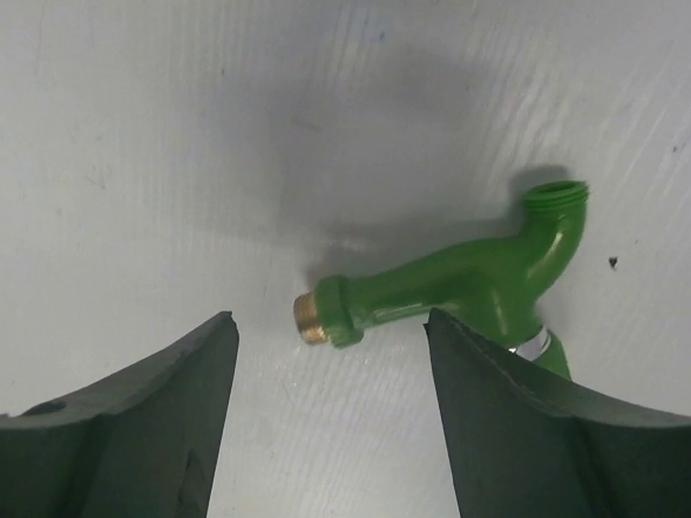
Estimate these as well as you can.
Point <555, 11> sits 136 millimeters from the camera.
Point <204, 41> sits 149 millimeters from the camera.
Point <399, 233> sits 171 millimeters from the camera.
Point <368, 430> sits 216 millimeters from the camera.
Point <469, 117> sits 151 millimeters from the camera.
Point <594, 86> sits 143 millimeters from the camera.
